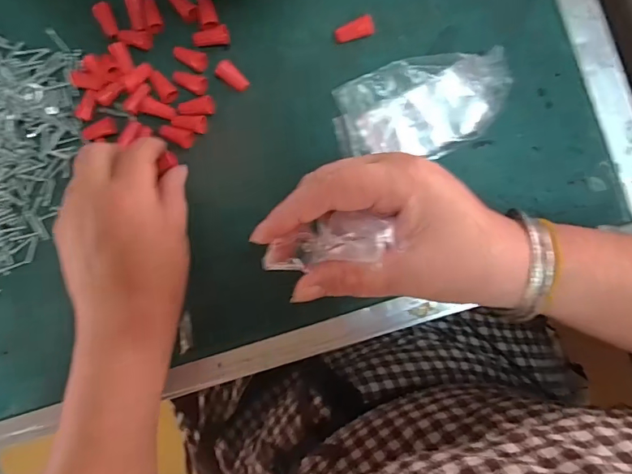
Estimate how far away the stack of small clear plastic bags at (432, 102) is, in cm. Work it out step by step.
Opposite edges: (334, 120), (507, 97)
True size ≈ 11.2 cm
Apparent size = sqrt((507 - 334)^2 + (120 - 97)^2) = 175 px
Focal length ≈ 460 px
Distance = focal length * true size / apparent size = 460 * 11.2 / 175 = 29.4 cm
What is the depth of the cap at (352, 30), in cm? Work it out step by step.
Opposite edges: (334, 36), (374, 23)
True size ≈ 2.8 cm
Apparent size = sqrt((374 - 334)^2 + (36 - 23)^2) = 42 px
Distance = focal length * true size / apparent size = 460 * 2.8 / 42 = 30.7 cm
